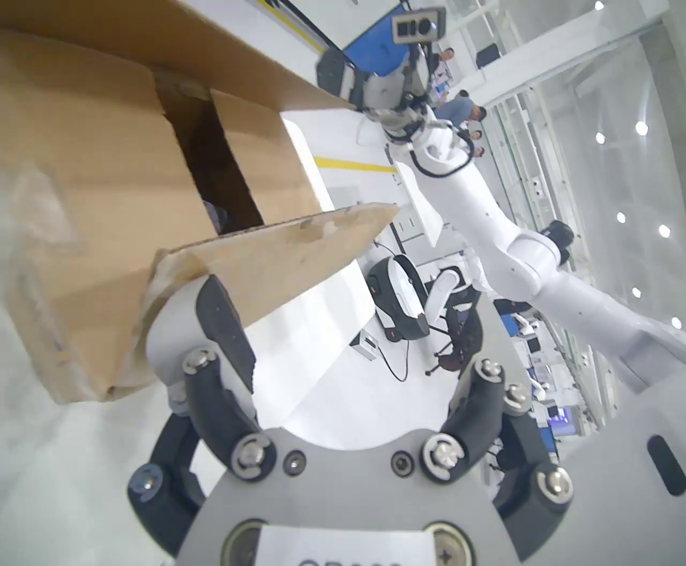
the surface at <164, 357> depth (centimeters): 7.8
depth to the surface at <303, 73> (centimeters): 236.2
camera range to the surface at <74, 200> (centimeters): 12.1
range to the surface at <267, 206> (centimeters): 25.7
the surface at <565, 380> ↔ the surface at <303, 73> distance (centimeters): 656.1
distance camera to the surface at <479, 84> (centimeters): 450.9
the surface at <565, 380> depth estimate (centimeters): 479.7
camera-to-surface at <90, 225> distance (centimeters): 12.6
